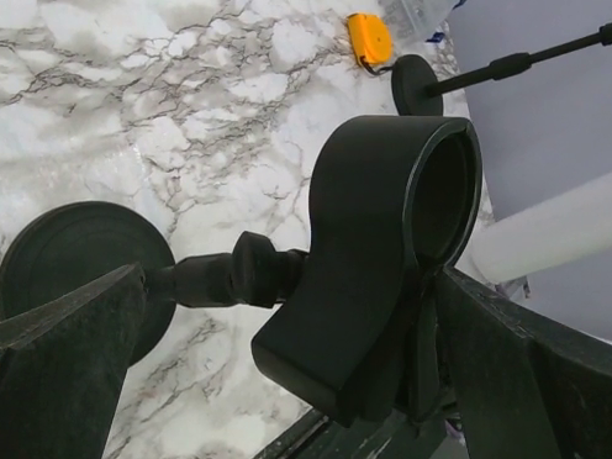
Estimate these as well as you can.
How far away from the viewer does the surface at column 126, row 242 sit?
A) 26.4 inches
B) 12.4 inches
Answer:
B) 12.4 inches
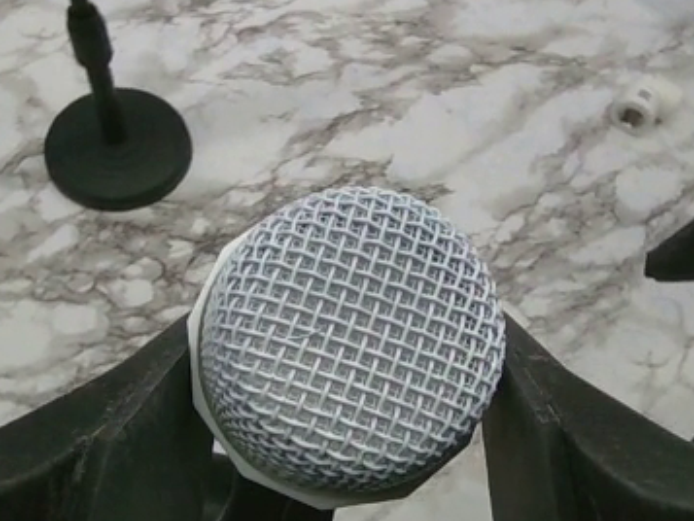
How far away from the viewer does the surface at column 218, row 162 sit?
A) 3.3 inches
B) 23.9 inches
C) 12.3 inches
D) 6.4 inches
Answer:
B) 23.9 inches
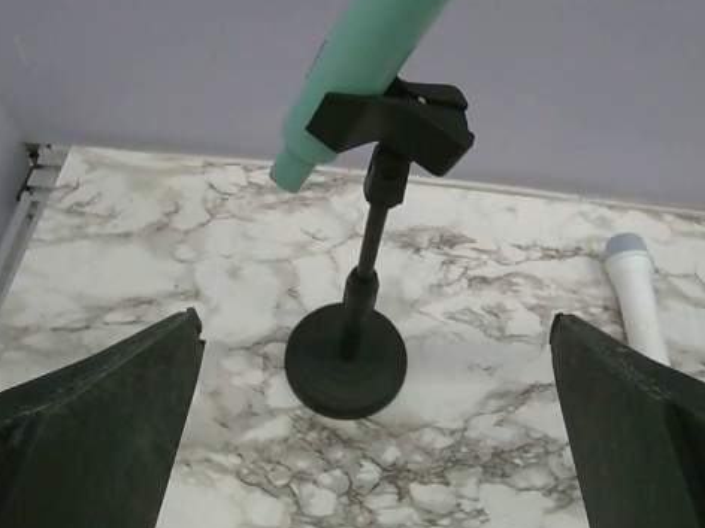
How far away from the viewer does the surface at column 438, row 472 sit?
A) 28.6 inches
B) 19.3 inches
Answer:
B) 19.3 inches
